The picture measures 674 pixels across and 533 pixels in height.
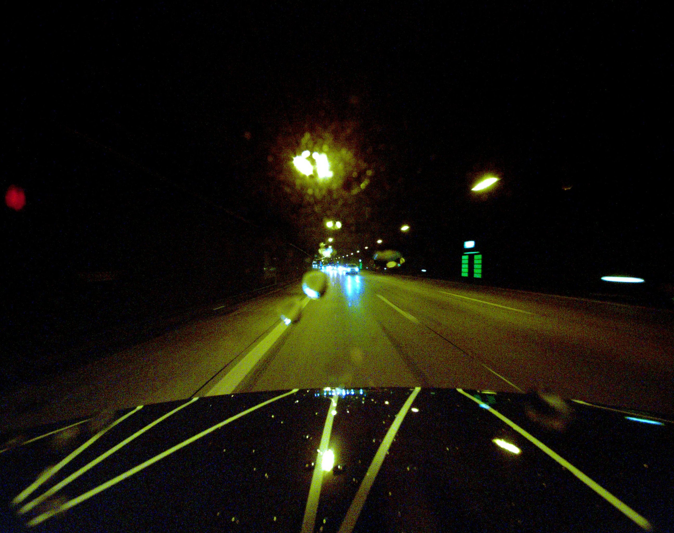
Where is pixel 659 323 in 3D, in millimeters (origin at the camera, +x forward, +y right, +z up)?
(6196, 8415, -1408)

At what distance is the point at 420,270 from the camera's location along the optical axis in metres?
30.1

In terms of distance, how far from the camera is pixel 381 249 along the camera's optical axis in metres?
46.8

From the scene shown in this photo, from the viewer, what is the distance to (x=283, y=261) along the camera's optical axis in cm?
2306

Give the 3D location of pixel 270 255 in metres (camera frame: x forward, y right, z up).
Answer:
(18.57, -5.34, 1.09)

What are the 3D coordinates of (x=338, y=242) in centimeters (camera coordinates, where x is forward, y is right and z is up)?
(3469, 0, 392)

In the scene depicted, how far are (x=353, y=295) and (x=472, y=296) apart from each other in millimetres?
6109

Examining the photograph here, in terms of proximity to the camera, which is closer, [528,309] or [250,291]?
[528,309]

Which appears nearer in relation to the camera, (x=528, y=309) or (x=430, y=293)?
(x=528, y=309)

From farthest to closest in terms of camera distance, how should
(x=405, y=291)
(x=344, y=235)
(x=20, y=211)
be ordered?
(x=344, y=235), (x=405, y=291), (x=20, y=211)

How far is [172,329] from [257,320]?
2.27 metres

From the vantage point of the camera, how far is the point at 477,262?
18.2m

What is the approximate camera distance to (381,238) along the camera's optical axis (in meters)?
28.0

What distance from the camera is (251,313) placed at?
29.4 ft

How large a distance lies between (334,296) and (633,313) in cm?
1115

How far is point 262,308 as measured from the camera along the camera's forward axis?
32.7 feet

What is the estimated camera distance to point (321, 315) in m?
8.27

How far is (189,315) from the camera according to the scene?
26.1 ft

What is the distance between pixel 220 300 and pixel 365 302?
258 inches

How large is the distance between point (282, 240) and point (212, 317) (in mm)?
14119

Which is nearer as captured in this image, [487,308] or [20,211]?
[20,211]

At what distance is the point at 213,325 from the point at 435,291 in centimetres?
1212

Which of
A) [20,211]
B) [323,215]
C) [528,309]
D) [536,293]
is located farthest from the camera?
[323,215]
